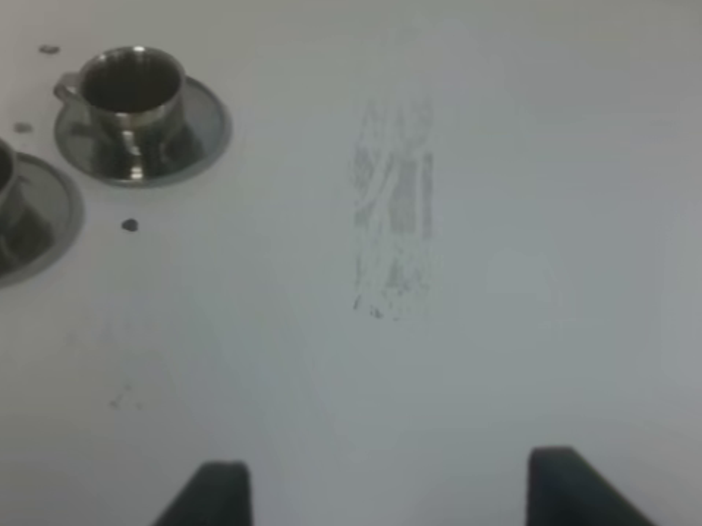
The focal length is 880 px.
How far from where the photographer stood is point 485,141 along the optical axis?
1.706 ft

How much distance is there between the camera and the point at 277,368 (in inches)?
16.26

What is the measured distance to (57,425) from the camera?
1.278 feet

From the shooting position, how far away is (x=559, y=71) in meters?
0.565

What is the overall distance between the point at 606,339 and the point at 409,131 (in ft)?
0.565

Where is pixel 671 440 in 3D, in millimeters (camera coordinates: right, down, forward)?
(143, 79, 397)

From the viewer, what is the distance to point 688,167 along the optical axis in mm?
512

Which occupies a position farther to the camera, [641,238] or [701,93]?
[701,93]

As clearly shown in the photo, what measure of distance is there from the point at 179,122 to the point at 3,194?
0.342 ft

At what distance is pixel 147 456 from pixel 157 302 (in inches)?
3.30

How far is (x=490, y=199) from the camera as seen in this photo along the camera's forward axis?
0.489 meters

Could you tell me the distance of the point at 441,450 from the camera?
0.388 metres

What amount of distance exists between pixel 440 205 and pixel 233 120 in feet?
0.442

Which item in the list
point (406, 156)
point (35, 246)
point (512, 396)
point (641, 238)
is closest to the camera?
point (512, 396)

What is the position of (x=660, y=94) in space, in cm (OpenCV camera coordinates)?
(19.1, -10.4, 55.3)

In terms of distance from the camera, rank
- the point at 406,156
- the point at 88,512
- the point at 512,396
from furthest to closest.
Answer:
1. the point at 406,156
2. the point at 512,396
3. the point at 88,512

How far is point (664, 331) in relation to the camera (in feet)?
1.429

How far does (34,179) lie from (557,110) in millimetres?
305

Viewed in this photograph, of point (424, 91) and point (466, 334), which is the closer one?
point (466, 334)

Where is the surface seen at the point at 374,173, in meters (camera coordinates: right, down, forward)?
(0.013, -0.051, 0.499)

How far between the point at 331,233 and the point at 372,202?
0.032 metres

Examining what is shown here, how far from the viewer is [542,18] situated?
601 millimetres

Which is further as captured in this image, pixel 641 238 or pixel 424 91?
pixel 424 91
